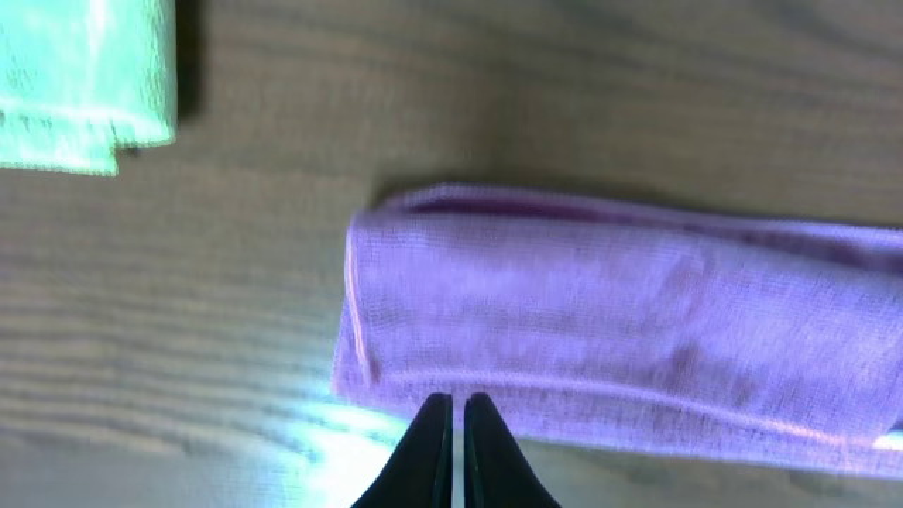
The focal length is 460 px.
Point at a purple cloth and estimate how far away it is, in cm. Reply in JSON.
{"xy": [666, 332], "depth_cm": 21.1}
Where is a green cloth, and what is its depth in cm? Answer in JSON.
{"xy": [86, 48], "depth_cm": 18.7}
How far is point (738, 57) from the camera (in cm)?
21.8
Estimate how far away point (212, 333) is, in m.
0.23
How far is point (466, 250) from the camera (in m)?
0.19
